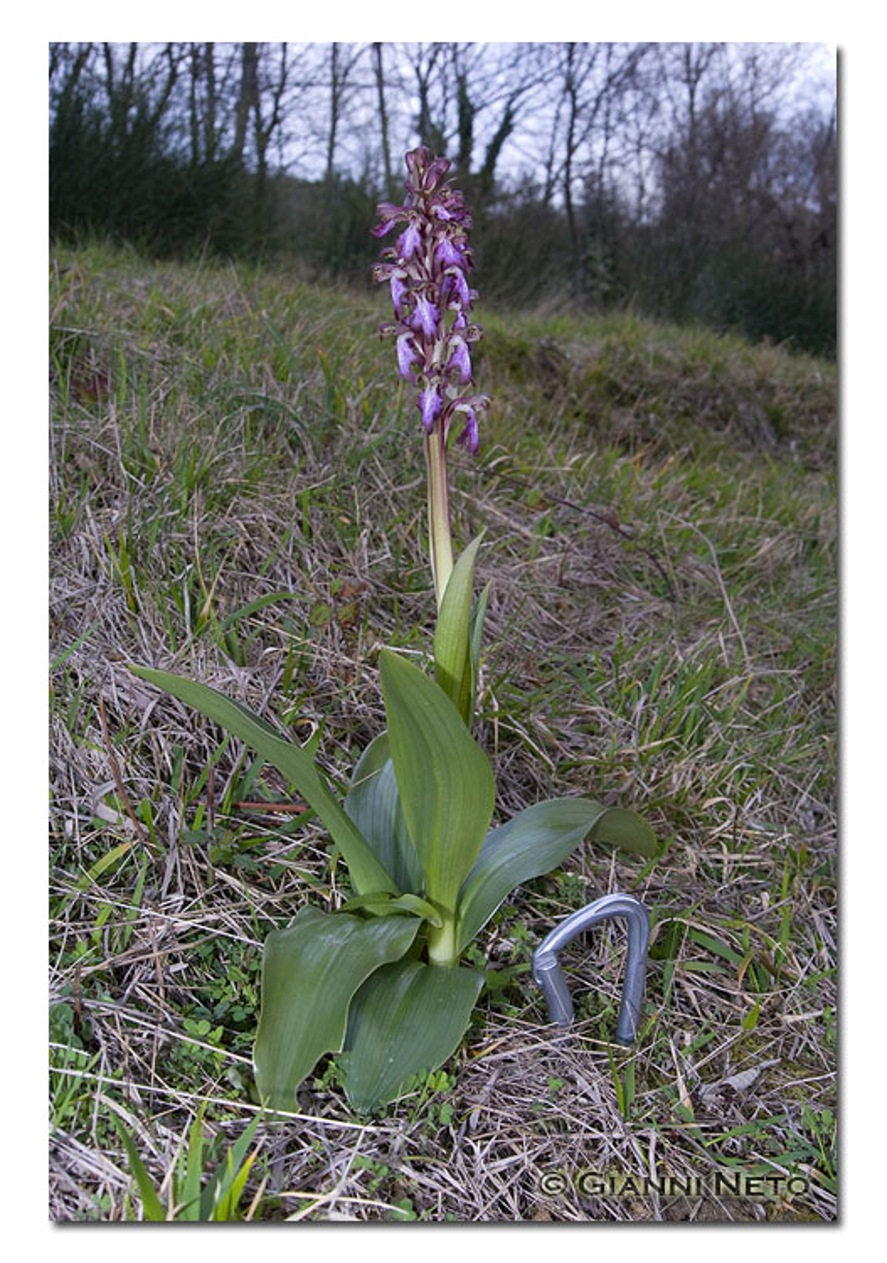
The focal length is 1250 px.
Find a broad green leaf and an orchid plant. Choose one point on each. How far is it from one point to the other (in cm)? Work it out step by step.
Broad green leaf: at (435, 777), depth ≈ 63.6 cm
Orchid plant: at (416, 760), depth ≈ 63.4 cm
Gap in the image plane ≈ 1.3 cm
Depth gap = 63.6 - 63.4 = 0.2 cm
Total distance = √(gap in the image plane² + depth gap²) = √(1.3² + 0.2²) = 1.3 cm
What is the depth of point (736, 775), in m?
0.912
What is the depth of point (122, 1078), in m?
0.649
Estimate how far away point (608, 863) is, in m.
0.818
